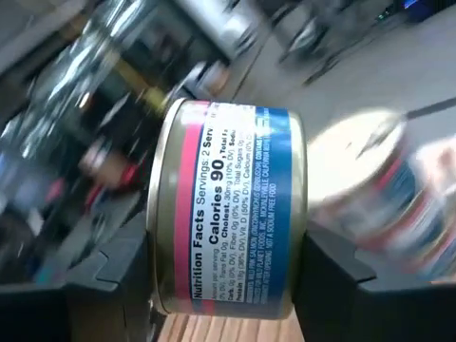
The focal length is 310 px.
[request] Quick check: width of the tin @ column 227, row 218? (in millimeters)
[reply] 46
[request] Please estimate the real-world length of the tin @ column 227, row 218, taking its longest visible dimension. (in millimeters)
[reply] 70
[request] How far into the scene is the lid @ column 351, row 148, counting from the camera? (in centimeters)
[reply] 22
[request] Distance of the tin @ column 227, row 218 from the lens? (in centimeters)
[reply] 9
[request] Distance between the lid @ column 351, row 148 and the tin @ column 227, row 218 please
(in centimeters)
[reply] 17
